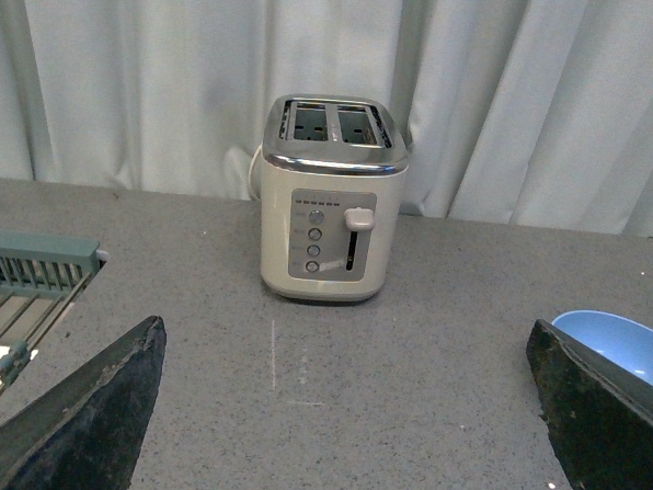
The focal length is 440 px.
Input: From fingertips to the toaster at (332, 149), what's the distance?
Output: ~350 mm
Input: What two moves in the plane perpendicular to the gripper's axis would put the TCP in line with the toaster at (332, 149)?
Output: right: 20 mm; down: 61 mm
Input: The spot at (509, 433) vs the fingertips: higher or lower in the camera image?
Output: lower
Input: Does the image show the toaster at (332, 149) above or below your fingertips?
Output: above
